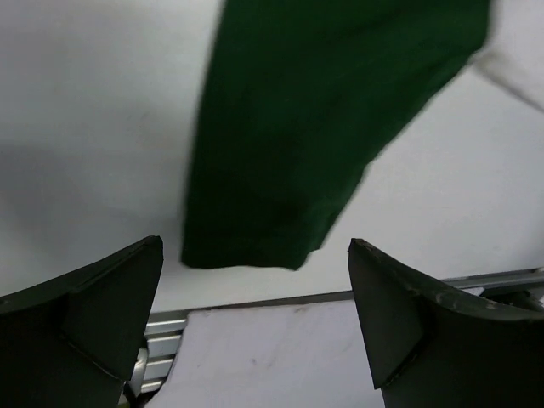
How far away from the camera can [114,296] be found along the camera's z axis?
105 mm

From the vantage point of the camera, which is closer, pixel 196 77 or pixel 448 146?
pixel 196 77

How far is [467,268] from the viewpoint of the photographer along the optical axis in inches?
14.75

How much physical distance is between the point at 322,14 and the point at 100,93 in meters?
0.097

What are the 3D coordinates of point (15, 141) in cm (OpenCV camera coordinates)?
(-9.8, -2.6, 13.0)

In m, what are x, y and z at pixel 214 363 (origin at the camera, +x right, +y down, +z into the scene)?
(-0.043, 0.131, 0.280)

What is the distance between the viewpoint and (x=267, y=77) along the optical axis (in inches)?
5.88

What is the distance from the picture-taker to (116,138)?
0.143 m

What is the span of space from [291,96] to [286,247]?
0.336 feet

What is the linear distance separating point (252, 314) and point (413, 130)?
17.4cm

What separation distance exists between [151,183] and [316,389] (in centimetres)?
36.1

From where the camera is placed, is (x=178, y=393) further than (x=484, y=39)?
Yes

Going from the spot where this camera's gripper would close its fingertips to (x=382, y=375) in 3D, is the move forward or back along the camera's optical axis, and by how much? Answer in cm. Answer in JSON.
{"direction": "back", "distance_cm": 4.4}

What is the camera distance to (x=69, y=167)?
5.64 inches

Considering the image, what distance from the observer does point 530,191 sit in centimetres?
31.9

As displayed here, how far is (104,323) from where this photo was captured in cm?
9.8

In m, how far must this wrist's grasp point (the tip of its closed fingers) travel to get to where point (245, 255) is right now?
0.064

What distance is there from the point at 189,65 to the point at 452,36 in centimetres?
13.6

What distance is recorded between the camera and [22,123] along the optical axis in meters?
0.127

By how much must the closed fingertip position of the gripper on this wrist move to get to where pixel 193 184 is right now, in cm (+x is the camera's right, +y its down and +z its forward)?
(-3.1, -2.8, 2.1)

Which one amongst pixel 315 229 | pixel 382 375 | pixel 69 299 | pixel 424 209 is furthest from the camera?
pixel 424 209

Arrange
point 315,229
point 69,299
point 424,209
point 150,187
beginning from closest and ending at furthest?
point 69,299
point 150,187
point 315,229
point 424,209

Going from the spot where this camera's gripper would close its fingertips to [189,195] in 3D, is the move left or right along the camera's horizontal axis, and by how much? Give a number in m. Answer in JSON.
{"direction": "left", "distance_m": 0.034}

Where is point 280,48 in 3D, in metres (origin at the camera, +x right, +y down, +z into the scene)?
(0.007, -0.069, 0.144)

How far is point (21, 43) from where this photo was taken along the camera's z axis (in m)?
0.113

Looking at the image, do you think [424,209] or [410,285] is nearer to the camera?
[410,285]

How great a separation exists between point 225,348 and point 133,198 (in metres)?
0.164
